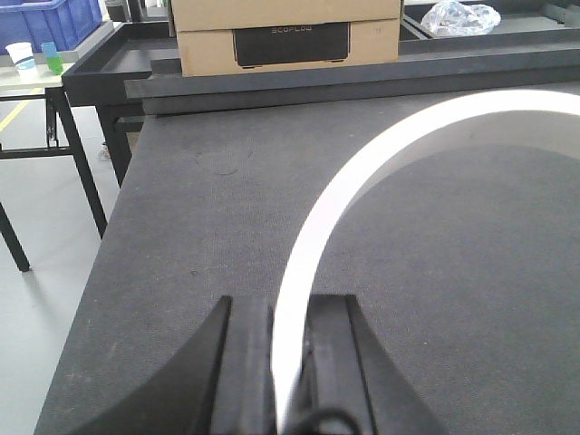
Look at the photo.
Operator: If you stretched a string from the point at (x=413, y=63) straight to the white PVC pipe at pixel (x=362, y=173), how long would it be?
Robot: 88.8 cm
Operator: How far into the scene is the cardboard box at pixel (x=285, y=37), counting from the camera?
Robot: 94.1 cm
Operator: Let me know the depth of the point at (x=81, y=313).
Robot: 48.1 cm
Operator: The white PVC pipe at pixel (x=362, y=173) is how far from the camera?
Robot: 11.5 cm
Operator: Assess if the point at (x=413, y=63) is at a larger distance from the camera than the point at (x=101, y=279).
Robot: yes
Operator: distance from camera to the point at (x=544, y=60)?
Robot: 93.9 cm
